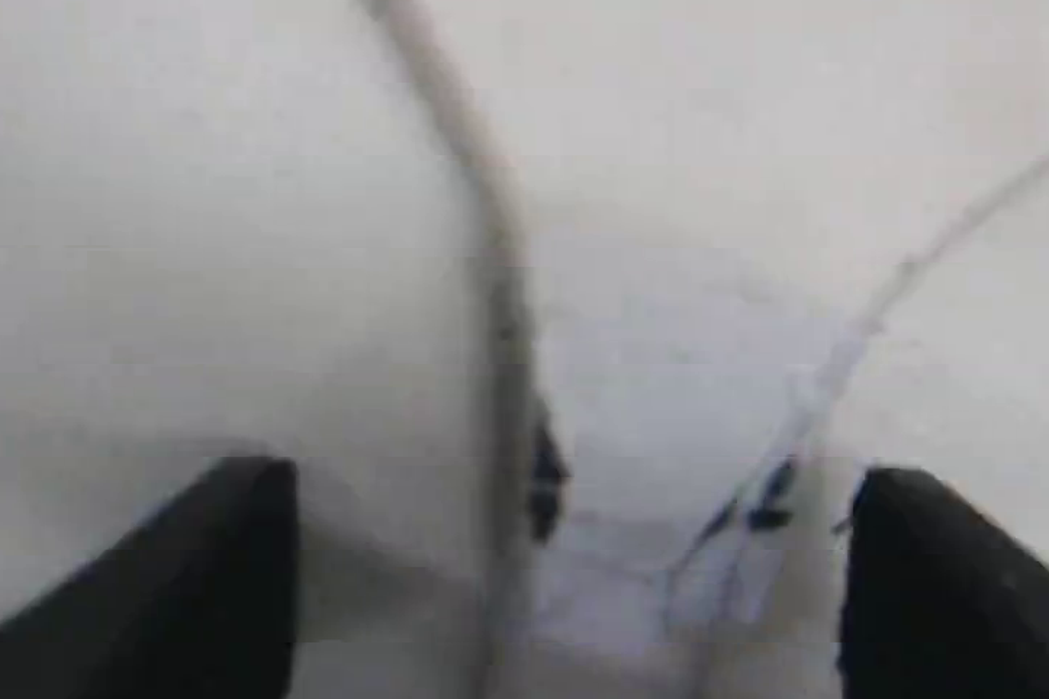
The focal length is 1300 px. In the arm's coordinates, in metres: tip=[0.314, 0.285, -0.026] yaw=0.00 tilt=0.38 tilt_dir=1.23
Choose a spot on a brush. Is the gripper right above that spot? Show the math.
Brush: at (668, 392)
Spot straight below the gripper: (569, 548)
Offset right in the picture ≈ 0.009 m
Offset up in the picture ≈ 0.015 m
Picture right, in the arm's axes = (cos(yaw), sin(yaw)) = (cos(0.00), sin(0.00)) = (1.000, 0.000)
Picture up, in the arm's axes = (-sin(yaw), cos(yaw)) = (0.000, 1.000)
Move = offset right × picture right + offset up × picture up = 0.009 × (1.000, 0.000) + 0.015 × (0.000, 1.000) = (0.009, 0.015) m
New position = tip + move = (0.314, 0.285) + (0.009, 0.015) = (0.323, 0.300) m
Length of the move = √(0.009² + 0.015²) = 0.017 m
Lined up (within 0.02 m)? 0.017 < 0.02, so yes
